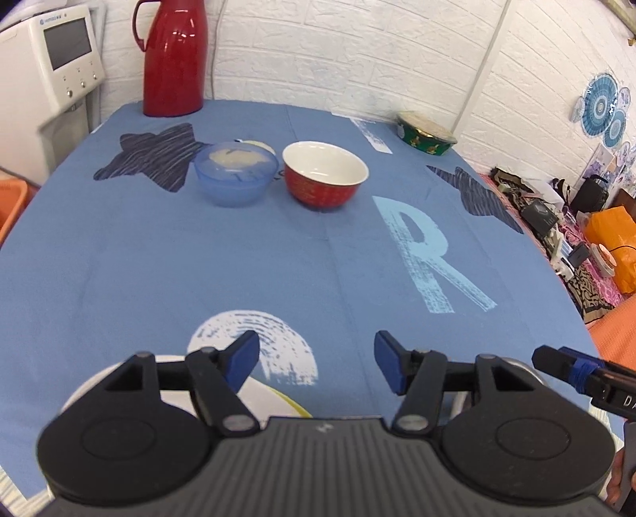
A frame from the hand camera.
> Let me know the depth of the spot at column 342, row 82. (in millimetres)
about 623 mm
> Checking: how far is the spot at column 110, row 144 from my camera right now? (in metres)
about 0.371 m
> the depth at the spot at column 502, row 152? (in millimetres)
about 850 mm
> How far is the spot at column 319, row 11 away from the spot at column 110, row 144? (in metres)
about 0.510 m
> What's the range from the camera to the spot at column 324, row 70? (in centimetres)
about 59.3 cm
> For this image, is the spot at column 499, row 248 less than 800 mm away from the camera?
yes
